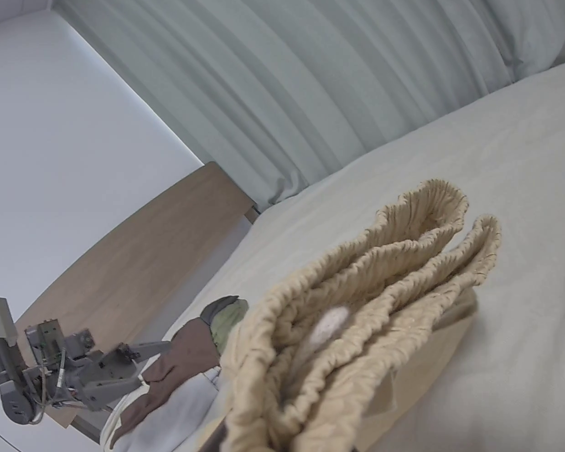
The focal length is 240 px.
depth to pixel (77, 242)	83.2cm
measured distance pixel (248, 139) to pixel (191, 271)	77.7cm
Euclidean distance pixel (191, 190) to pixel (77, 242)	64.3cm
